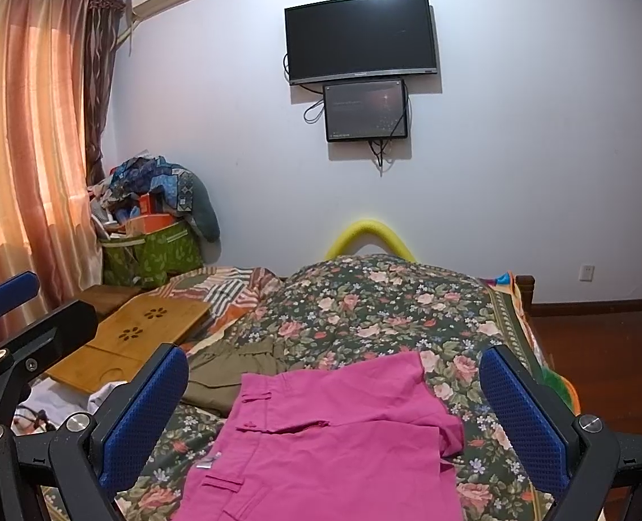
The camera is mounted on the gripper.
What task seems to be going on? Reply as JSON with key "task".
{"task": "folding clothes on a bed"}
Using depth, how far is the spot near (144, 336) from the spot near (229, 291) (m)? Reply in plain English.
Around 0.41 m.
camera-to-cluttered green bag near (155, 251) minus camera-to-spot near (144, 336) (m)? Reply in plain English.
It's 0.76 m farther away.
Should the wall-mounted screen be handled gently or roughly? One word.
Gently
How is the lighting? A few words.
Soft daylight, fairly even
